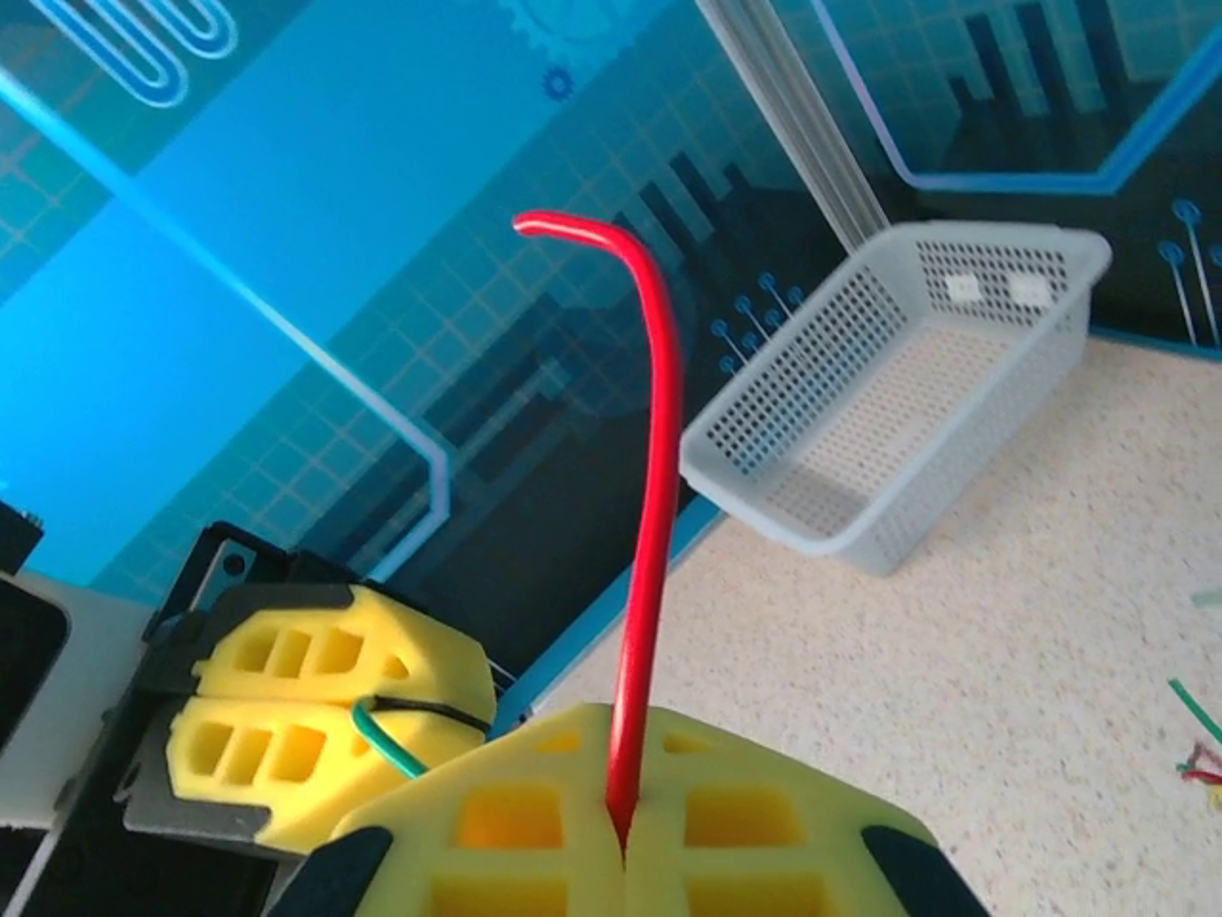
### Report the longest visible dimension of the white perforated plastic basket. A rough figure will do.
About 14 inches.

